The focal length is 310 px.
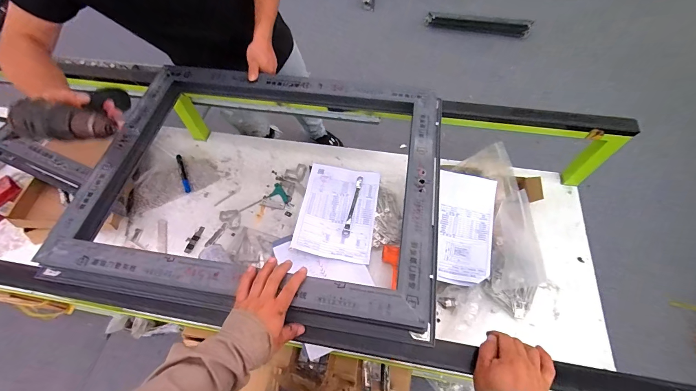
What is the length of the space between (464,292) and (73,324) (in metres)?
1.712

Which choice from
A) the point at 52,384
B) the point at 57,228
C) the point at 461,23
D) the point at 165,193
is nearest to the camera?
the point at 57,228

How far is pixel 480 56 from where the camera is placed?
7.514 feet

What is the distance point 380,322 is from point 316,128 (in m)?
1.277

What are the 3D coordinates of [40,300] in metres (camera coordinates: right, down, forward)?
(-1.140, 0.391, 1.167)

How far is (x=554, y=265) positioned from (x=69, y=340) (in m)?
1.952

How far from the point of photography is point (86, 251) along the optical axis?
0.577 metres

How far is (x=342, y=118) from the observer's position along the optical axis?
3.000 ft

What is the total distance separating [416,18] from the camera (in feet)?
7.155

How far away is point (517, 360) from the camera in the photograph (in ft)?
1.549

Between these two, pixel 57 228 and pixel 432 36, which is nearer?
pixel 57 228

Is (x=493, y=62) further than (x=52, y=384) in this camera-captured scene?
Yes

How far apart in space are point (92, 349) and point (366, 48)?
2.279 m

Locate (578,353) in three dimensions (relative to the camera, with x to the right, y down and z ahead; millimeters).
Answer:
(517, 354, 704)

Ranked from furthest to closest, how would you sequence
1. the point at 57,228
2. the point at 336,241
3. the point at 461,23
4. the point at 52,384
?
the point at 461,23
the point at 52,384
the point at 336,241
the point at 57,228

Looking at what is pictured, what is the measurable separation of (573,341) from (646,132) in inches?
81.78

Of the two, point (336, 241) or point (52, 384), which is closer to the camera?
point (336, 241)

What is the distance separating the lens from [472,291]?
73.8 centimetres

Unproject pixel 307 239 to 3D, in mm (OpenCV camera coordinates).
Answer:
(-106, 116, 832)

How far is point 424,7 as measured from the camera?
7.168ft

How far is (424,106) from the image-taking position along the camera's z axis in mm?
715

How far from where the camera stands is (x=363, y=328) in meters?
0.545

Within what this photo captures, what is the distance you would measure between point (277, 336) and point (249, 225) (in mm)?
491
